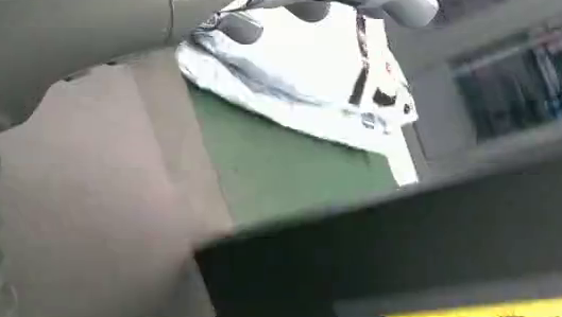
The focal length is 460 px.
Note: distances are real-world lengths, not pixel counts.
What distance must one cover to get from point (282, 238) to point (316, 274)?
2.7 cm

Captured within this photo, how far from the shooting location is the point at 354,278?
0.23m

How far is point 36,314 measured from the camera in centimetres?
21.8

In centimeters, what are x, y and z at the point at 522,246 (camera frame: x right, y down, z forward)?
(9.7, 3.6, 17.9)

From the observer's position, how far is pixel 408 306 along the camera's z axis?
8.44 inches

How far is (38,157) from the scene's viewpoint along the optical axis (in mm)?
237

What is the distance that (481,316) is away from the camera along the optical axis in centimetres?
19.4

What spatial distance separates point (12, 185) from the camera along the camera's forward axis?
0.735ft

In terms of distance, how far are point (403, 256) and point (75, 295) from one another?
0.16 meters

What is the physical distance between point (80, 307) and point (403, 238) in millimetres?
161

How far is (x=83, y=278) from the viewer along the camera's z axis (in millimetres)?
238

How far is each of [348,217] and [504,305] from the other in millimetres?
78

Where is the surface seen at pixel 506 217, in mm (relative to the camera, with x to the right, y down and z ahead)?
(92, 24, 180)

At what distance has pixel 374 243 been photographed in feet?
0.72

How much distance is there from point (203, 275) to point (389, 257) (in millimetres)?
131

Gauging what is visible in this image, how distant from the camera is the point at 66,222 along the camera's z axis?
0.24 m

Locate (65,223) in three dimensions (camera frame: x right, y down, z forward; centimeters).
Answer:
(-10.8, 3.2, 23.9)
